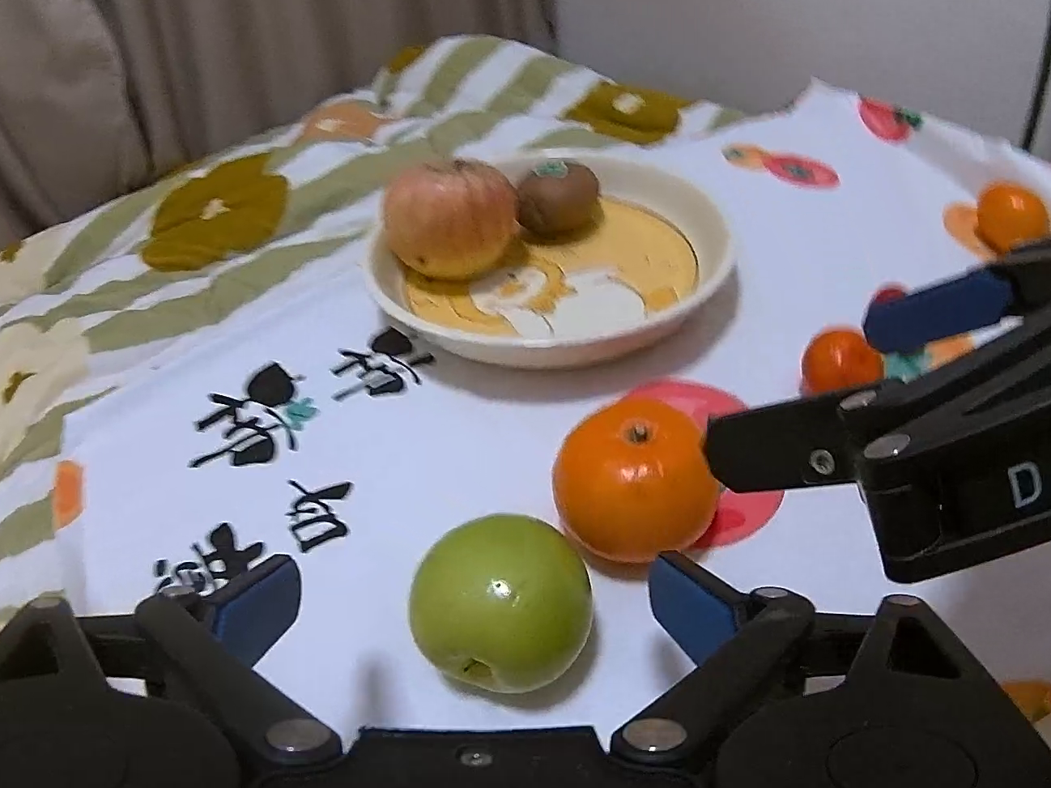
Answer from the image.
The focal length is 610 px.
- distance camera the orange at (x=637, y=489)
A. 183 mm B. 94 mm C. 48 mm D. 25 mm
- A
- I'm wondering whether the green apple is less wide than 20 mm.
A. Yes B. No
- B
- Check which of the kiwi and the green apple is farther from the camera.
A. the green apple B. the kiwi
- B
- For the log: distance between the green apple at (x=502, y=606) and the orange at (x=637, y=489)?
A. 59 mm B. 35 mm
- A
